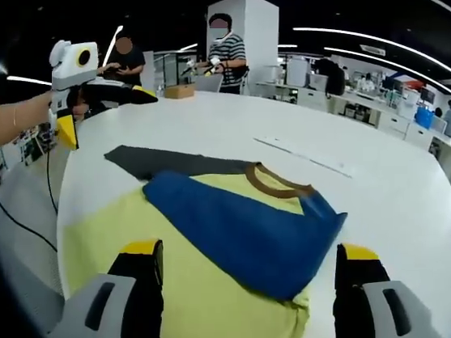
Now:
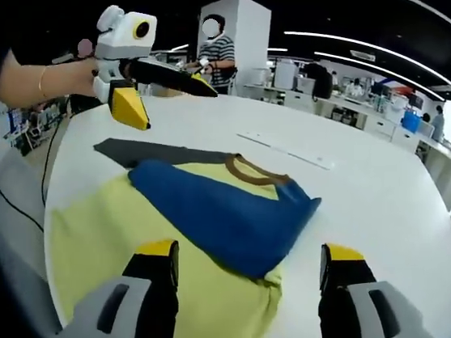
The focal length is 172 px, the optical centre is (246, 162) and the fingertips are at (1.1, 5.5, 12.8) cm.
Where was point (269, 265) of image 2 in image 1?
[297, 287]
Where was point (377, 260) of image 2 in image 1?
[396, 267]
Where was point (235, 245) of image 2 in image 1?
[261, 268]
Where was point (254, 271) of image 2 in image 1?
[282, 293]
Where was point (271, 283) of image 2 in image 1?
[299, 305]
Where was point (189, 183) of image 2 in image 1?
[207, 197]
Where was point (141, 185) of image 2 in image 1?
[157, 200]
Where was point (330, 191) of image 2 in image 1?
[354, 201]
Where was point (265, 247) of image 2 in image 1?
[291, 267]
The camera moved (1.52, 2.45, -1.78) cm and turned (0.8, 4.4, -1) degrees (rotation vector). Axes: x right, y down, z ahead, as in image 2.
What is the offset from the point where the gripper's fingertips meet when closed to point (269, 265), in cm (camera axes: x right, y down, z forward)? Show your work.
Match in image 1: (297, 287)
Lens distortion: too large to triangulate
Depth by eye ~ 15.7 cm
Right of the camera ~ 2.4 cm
Down from the camera ~ 10.8 cm
Offset = (right, down, depth) - fingertips = (2.4, 10.8, 15.7) - (1.1, 5.5, 12.8) = (1.3, 5.3, 2.9) cm
Between the fingers? no
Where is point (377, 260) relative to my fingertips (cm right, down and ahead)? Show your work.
Match in image 1: (396, 267)
Lens distortion: too large to triangulate
Depth by eye ~ 16.2 cm
Right of the camera ~ 18.9 cm
Down from the camera ~ 14.1 cm
Offset = (right, down, depth) - fingertips = (18.9, 14.1, 16.2) - (1.1, 5.5, 12.8) = (17.8, 8.6, 3.4) cm
Between the fingers? no
